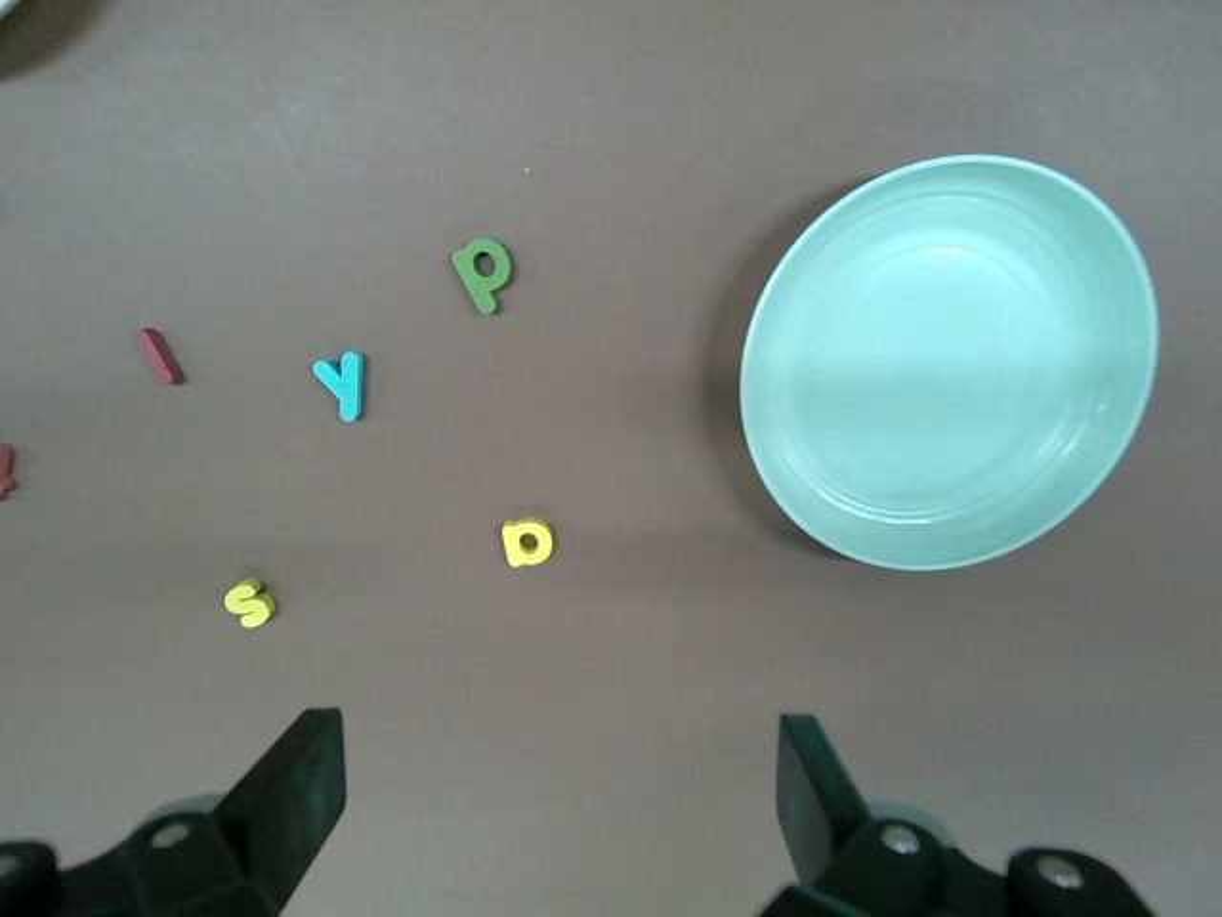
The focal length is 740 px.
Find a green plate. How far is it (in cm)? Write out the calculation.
Location: (949, 362)
Endpoints: (792, 519), (1104, 207)
Apparent size = √((1104 − 792)² + (519 − 207)²) = 441 px
Real size ≈ 19.7 cm
Depth = focal length × real size ÷ apparent size = 740 × 19.7 ÷ 441 = 33.1 cm
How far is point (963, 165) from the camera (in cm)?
32.1
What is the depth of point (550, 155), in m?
0.341
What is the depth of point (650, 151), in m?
0.341
